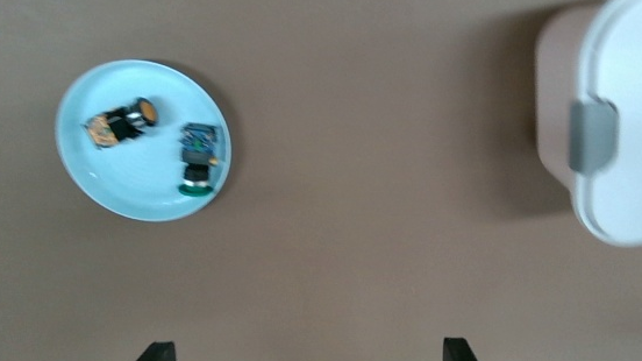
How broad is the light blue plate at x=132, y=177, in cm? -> 19.2 cm
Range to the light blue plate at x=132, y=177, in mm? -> 532 mm
